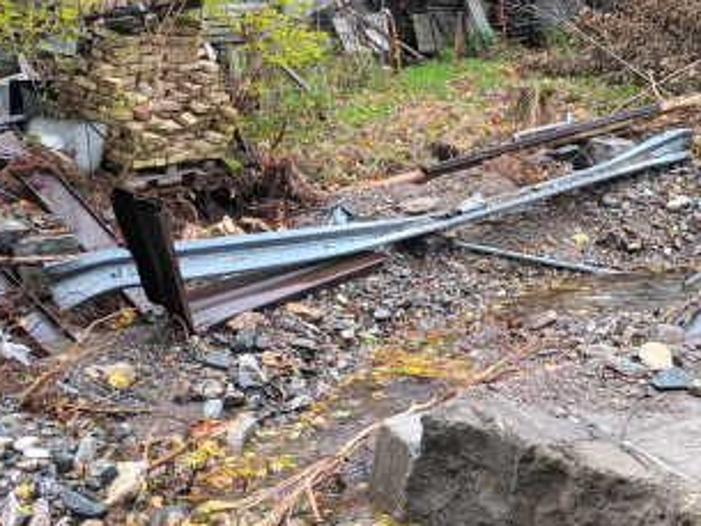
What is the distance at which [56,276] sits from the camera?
693cm

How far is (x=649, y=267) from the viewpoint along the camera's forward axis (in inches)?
351

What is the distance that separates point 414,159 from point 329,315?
3.04m

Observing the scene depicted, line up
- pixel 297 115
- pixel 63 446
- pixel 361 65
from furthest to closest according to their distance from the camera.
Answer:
1. pixel 361 65
2. pixel 297 115
3. pixel 63 446

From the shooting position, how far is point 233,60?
35.3 feet

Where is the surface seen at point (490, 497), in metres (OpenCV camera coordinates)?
(0.57, 0.94, 4.85)

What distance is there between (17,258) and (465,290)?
295 centimetres

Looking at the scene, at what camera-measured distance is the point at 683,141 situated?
1009cm

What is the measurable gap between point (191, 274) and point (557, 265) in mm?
2934

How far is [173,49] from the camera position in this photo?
28.7 ft

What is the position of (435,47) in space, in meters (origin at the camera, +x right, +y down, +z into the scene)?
(1.09, -2.77, 15.32)

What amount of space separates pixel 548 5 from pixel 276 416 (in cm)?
1120

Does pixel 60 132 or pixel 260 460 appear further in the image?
pixel 60 132

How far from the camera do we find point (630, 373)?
563cm

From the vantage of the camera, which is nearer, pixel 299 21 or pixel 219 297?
pixel 219 297

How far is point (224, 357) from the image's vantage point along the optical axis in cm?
668

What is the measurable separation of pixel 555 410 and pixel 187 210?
405cm

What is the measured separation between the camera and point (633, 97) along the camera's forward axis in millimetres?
11126

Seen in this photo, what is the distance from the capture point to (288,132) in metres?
10.5

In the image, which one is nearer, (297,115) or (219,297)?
(219,297)

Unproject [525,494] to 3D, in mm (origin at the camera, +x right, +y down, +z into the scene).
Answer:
(695, 919, 4771)

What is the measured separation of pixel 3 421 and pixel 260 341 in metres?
1.62

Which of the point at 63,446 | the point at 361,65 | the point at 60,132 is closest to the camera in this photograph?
the point at 63,446
